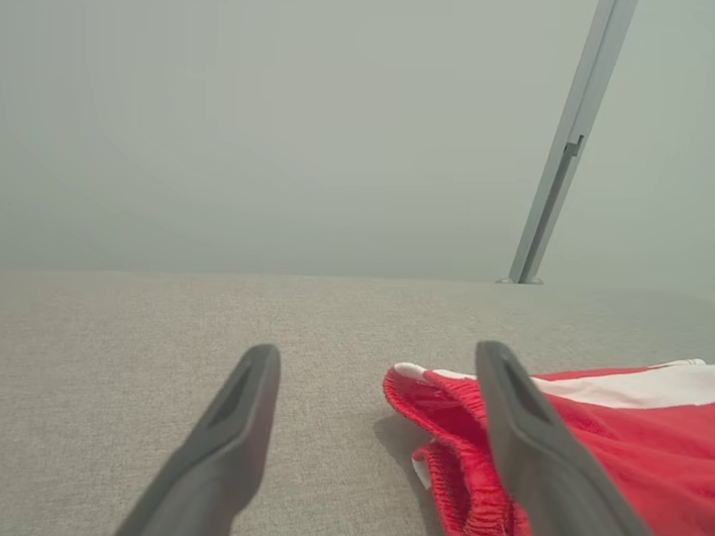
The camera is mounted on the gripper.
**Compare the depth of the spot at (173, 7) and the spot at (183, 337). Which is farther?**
Looks like the spot at (173, 7).

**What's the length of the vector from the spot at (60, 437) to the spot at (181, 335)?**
They're about 10.6 cm apart.

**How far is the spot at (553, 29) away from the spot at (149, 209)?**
Best guess: 61.2 cm.

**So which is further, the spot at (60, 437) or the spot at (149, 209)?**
The spot at (149, 209).

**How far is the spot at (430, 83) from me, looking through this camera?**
Around 71.2 cm.

